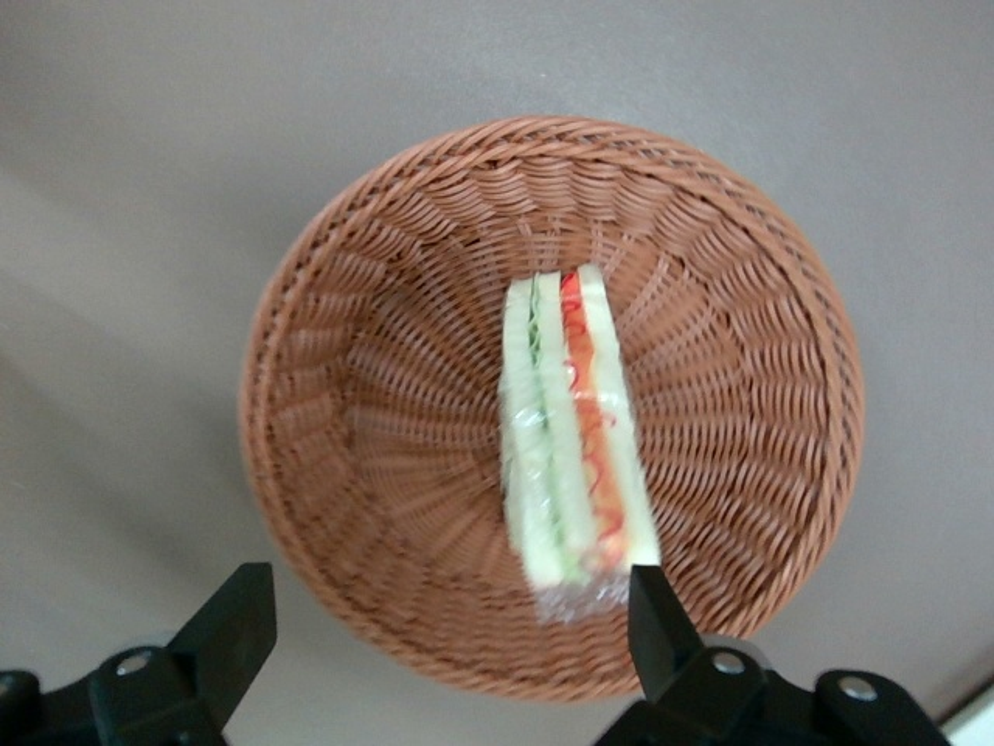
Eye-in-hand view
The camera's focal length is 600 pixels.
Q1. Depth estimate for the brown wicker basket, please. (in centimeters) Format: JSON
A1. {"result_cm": 33.2}

